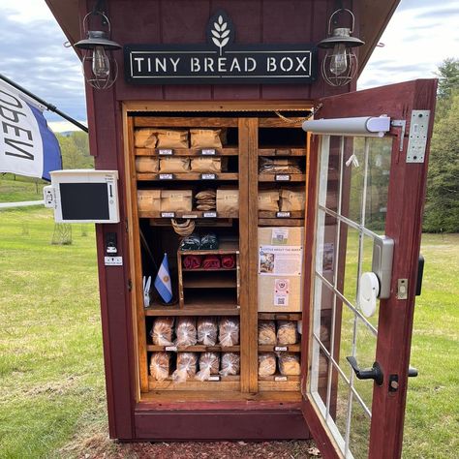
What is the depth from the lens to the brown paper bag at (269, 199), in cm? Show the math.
Opposite edges: (257, 200), (279, 200)
Real span across the line of sight ≈ 13.5 cm
Span in the image = 279 − 257 = 22 px
Focal length ≈ 430 px
Depth = focal length × real span ÷ span in the image = 430 × 13.5 ÷ 22 = 263.9 cm
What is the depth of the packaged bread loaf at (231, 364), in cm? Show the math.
Opposite edges: (229, 352), (229, 376)
Real span across the line of sight ≈ 16.2 cm
Span in the image = 376 − 352 = 24 px
Depth = focal length × real span ÷ span in the image = 430 × 16.2 ÷ 24 = 290.2 cm
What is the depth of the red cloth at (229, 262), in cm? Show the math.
Opposite edges: (220, 261), (236, 261)
Real span across the line of sight ≈ 10.2 cm
Span in the image = 236 − 220 = 16 px
Depth = focal length × real span ÷ span in the image = 430 × 10.2 ÷ 16 = 274.1 cm
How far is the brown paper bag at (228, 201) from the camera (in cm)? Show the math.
Opposite edges: (230, 187), (230, 214)
Real span across the line of sight ≈ 16.7 cm
Span in the image = 214 − 187 = 27 px
Depth = focal length × real span ÷ span in the image = 430 × 16.7 ÷ 27 = 266.0 cm
